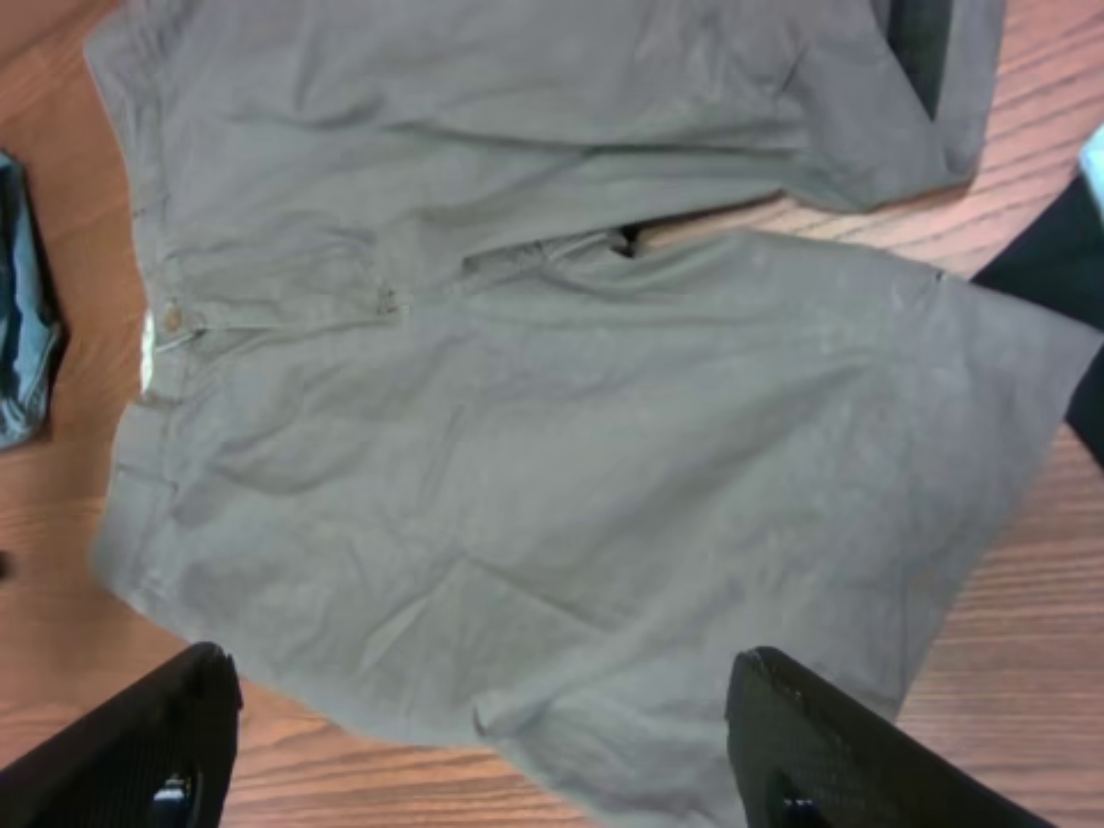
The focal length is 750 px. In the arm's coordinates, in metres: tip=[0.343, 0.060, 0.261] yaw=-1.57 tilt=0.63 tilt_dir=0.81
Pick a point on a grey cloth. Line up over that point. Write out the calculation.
Grey cloth: pixel (537, 461)
Spot straight below the gripper: (768, 483)
Error right in the picture ≈ -0.115 m
Error up in the picture ≈ 0.006 m
Picture right, in the arm's axes = (cos(yaw), sin(yaw)) = (cos(-1.57), sin(-1.57)) = (0.001, -1.000)
Picture up, in the arm's axes = (-sin(yaw), cos(yaw)) = (1.000, 0.001)
Move = error right * picture right + error up * picture up = -0.115 * (0.001, -1.000) + 0.006 * (1.000, 0.001) = (0.006, 0.115) m
Target = tip + move = (0.343, 0.060) + (0.006, 0.115) = (0.349, 0.175) m
Distance to move = sqrt(0.006^2 + 0.115^2) = 0.115 m
Lined up before the move (within 0.02 m)? 0.115 >= 0.02, so no
